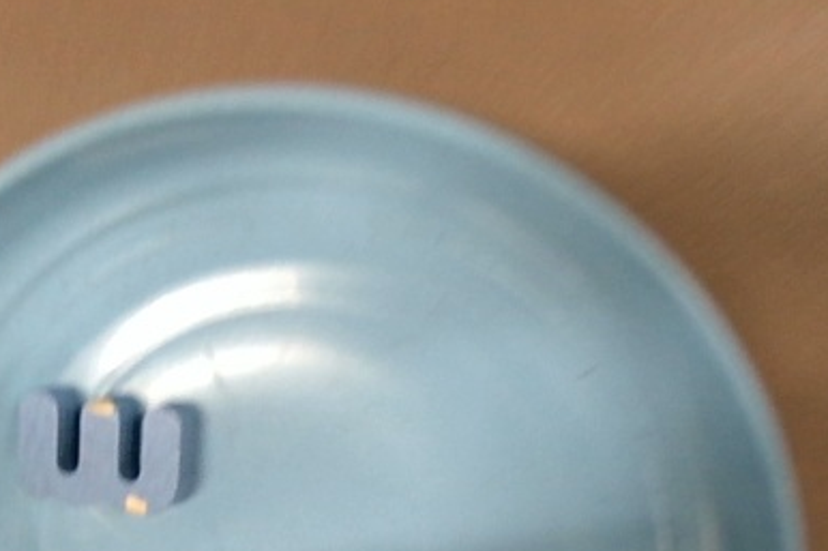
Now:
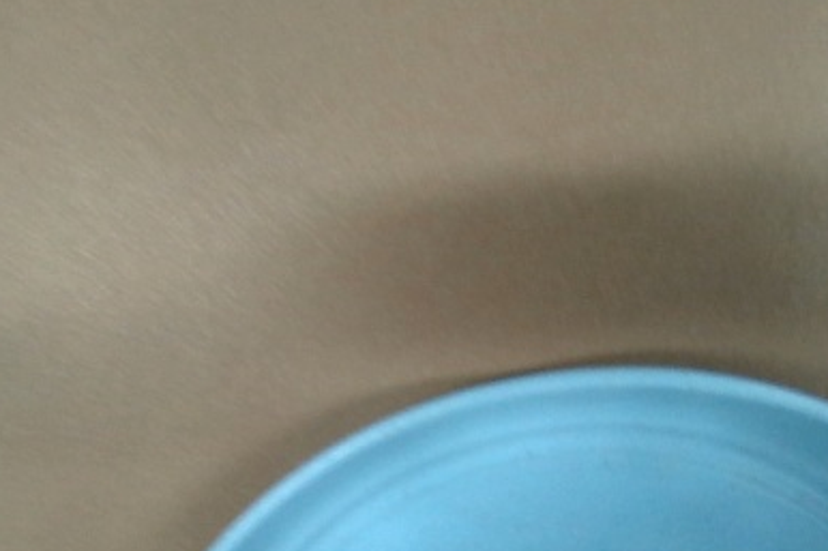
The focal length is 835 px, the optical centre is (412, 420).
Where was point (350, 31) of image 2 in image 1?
out of view
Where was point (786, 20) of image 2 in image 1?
out of view
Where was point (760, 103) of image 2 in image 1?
out of view
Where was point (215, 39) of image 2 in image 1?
out of view
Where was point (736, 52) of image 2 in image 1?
out of view
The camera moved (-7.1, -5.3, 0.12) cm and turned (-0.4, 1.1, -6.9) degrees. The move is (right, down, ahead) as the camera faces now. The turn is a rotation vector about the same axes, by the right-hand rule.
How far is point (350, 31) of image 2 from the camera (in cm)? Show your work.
In image 1: out of view, so can't triangulate
Depth ≈ 16.1 cm
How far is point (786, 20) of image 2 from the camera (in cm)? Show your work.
In image 1: out of view, so can't triangulate
Depth ≈ 15.6 cm
